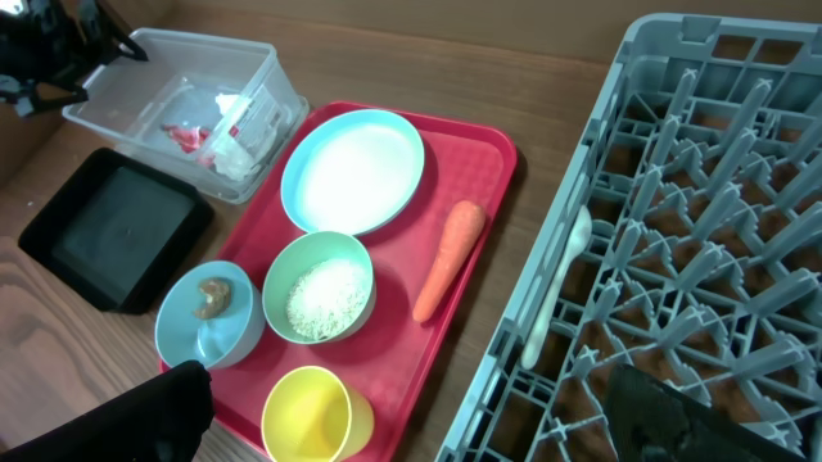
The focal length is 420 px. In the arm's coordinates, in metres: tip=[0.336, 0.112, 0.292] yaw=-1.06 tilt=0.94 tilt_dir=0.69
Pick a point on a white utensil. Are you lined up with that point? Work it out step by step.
White utensil: pixel (581, 231)
Spot straight below the gripper: (490, 433)
Offset right in the picture ≈ 0.095 m
Offset up in the picture ≈ 0.161 m
Picture right, in the arm's axes = (cos(yaw), sin(yaw)) = (cos(-1.06), sin(-1.06)) = (0.489, -0.872)
Picture up, in the arm's axes = (-sin(yaw), cos(yaw)) = (0.872, 0.489)
Move = offset right × picture right + offset up × picture up = 0.095 × (0.489, -0.872) + 0.161 × (0.872, 0.489) = (0.187, -0.004) m
New position = tip + move = (0.336, 0.112) + (0.187, -0.004) = (0.523, 0.108) m
Length of the move = √(0.187² + (-0.004)²) = 0.187 m
Lined up (within 0.02 m)? 0.187 ≥ 0.02, so no
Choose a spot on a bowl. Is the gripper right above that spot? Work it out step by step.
Bowl: pixel (218, 340)
Spot straight below the gripper: (490, 433)
Offset right in the picture ≈ -0.288 m
Offset up in the picture ≈ 0.092 m
Picture right, in the arm's axes = (cos(yaw), sin(yaw)) = (cos(-1.06), sin(-1.06)) = (0.489, -0.872)
Picture up, in the arm's axes = (-sin(yaw), cos(yaw)) = (0.872, 0.489)
Move = offset right × picture right + offset up × picture up = -0.288 × (0.489, -0.872) + 0.092 × (0.872, 0.489) = (-0.061, 0.296) m
New position = tip + move = (0.336, 0.112) + (-0.061, 0.296) = (0.275, 0.408) m
Length of the move = √((-0.061)² + 0.296²) = 0.302 m
Lined up (within 0.02 m)? 0.302 ≥ 0.02, so no
